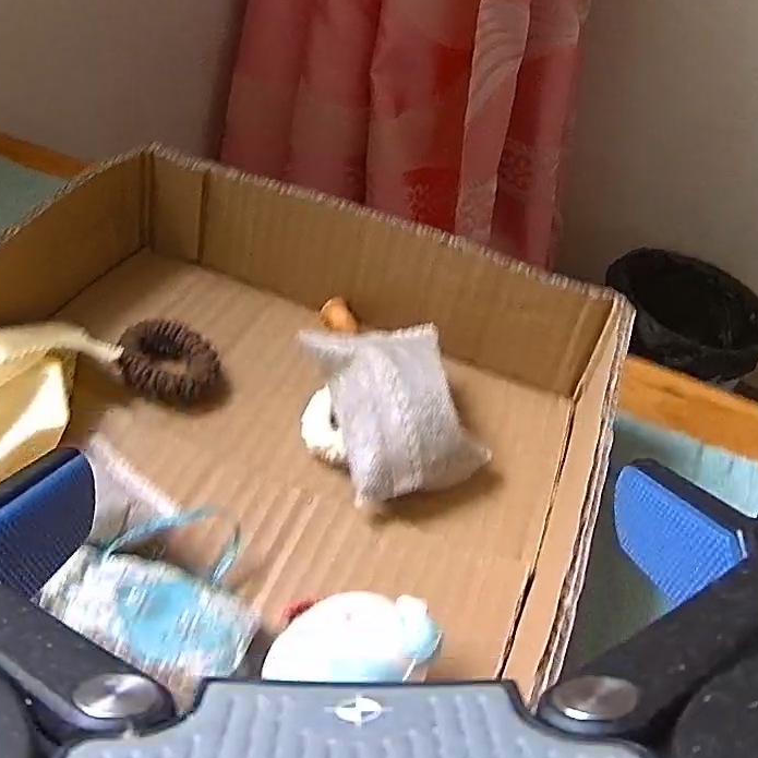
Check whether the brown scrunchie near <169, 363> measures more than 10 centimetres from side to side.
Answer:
nope
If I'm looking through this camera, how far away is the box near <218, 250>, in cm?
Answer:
41.4 centimetres
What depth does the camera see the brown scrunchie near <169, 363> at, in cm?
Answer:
34.6 centimetres
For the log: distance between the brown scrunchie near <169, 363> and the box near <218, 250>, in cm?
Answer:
8.6 centimetres
